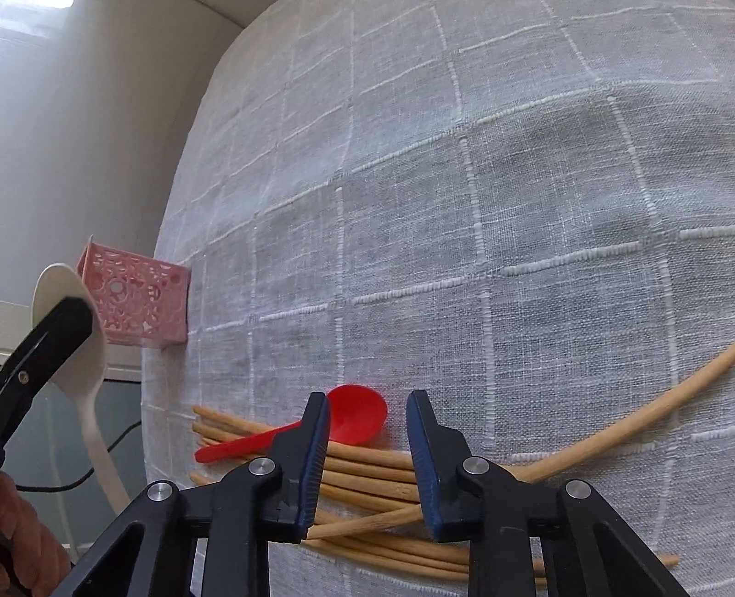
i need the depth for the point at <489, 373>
10.3cm or so.
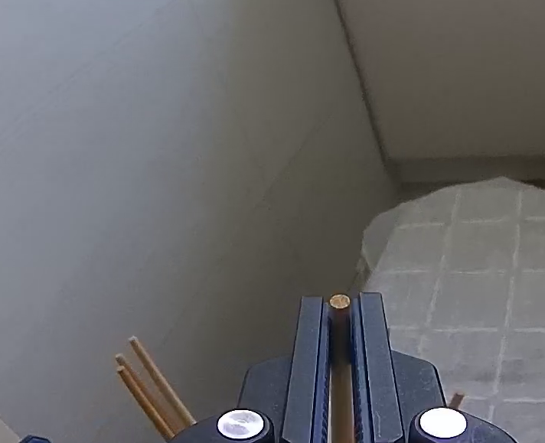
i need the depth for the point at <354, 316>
10.6cm or so.
